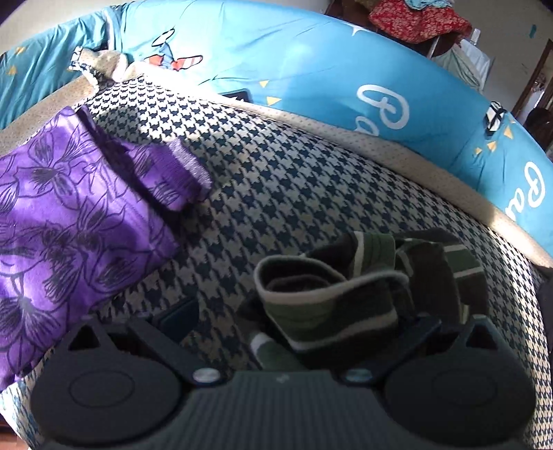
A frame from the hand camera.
<question>What's the camera's distance to point 107,267 in centimetres?</question>
<answer>Around 15.6cm.</answer>
<question>At what distance from the camera does point 425,334 appear in centimetres?</question>
<answer>Around 7.4cm.</answer>
<question>How far off is point 74,263 from whoever took this picture in centimetres?</question>
<answer>Around 14.4cm.</answer>
